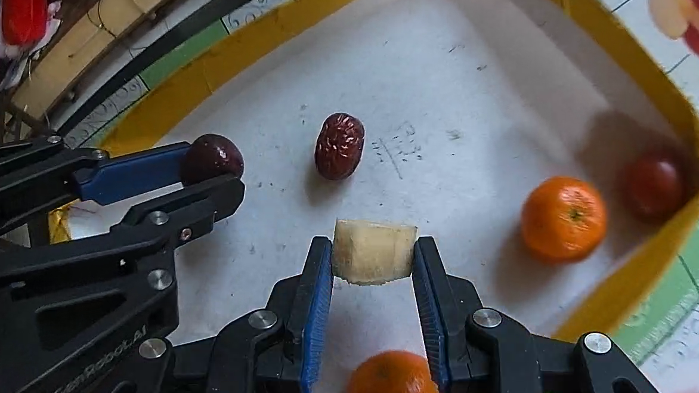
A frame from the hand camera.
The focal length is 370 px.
The camera sees the pale banana chunk near (370, 253) at a depth of 11 cm.
